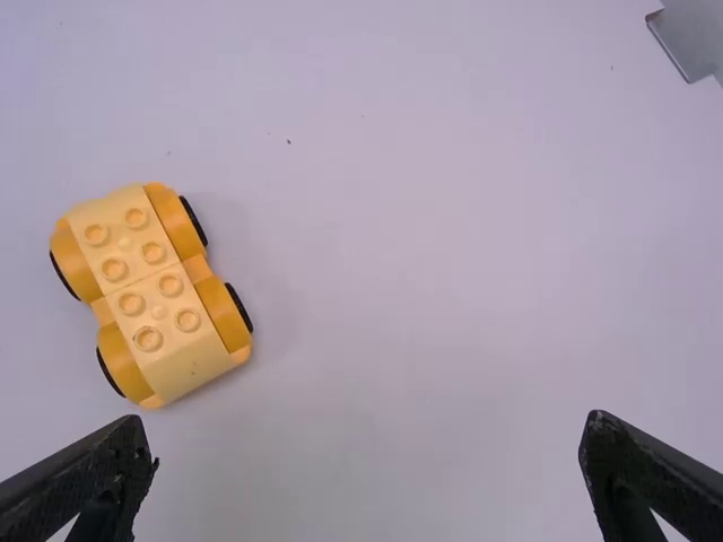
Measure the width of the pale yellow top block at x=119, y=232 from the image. 31mm
